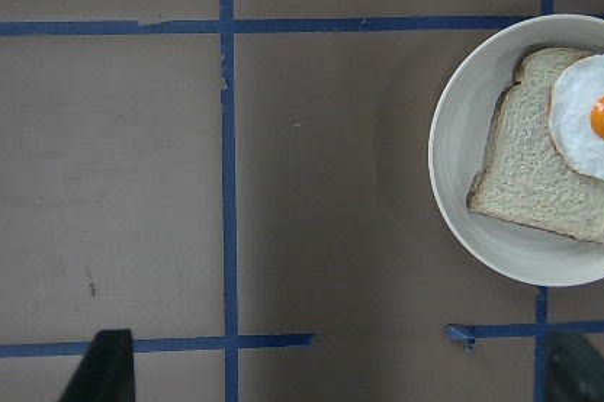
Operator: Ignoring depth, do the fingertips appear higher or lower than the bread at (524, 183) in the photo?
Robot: In the photo, the fingertips appear lower than the bread at (524, 183).
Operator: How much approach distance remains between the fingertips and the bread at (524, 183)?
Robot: I'd say 0.328 m.
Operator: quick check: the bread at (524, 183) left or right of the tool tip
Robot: Right, I think.
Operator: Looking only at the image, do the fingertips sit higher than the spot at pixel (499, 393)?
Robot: Yes.
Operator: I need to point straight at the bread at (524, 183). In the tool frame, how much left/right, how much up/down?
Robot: Shift 0.162 m right and 0.036 m down.
